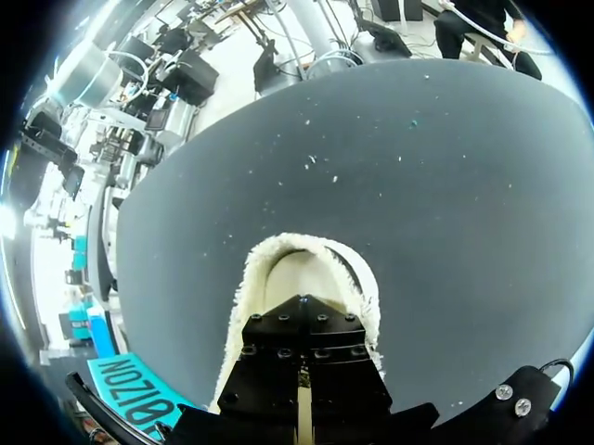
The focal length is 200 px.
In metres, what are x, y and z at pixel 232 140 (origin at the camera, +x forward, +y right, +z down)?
(0.179, -0.076, -0.093)

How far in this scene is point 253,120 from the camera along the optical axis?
0.562ft

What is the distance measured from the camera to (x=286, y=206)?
145 mm

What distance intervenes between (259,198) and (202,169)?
0.317ft

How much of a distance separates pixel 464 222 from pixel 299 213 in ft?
0.38

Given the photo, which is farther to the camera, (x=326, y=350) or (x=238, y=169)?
(x=238, y=169)

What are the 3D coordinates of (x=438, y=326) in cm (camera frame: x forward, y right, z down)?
(9.6, 8.7, 6.4)

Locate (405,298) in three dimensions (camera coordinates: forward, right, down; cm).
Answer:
(10.8, 6.3, 4.4)

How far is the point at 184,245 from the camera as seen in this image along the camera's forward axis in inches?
7.48

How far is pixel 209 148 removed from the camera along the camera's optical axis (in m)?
0.19

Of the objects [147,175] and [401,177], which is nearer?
[401,177]

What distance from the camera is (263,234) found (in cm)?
15.0

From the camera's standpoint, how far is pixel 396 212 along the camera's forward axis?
0.380ft

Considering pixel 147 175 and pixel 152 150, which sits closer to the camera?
pixel 147 175

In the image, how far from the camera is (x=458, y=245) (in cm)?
9.8

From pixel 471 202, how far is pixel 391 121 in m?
0.08

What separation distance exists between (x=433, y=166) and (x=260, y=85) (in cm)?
92.6

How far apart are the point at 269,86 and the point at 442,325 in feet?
3.31

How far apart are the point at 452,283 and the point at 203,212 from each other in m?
0.22

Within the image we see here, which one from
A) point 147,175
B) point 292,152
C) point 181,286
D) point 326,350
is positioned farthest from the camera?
point 147,175

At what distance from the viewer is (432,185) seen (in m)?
0.11

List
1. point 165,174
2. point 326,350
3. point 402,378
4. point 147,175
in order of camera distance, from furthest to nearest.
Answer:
1. point 147,175
2. point 165,174
3. point 402,378
4. point 326,350

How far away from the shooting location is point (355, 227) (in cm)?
12.5
